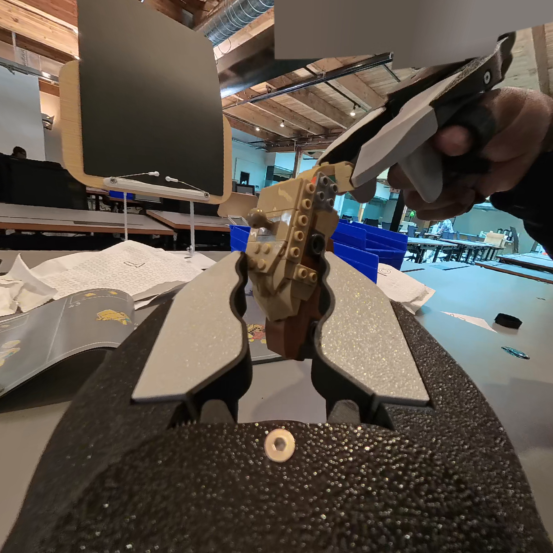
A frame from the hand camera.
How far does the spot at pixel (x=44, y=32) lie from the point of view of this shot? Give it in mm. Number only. 4430
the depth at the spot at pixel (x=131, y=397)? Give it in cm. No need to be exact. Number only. 6
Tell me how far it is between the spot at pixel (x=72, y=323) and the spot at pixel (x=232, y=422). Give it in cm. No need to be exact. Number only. 25
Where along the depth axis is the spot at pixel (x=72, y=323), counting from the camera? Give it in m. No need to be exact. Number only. 0.23
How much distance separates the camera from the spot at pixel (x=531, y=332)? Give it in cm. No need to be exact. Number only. 72
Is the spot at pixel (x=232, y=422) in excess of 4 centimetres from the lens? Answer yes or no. Yes
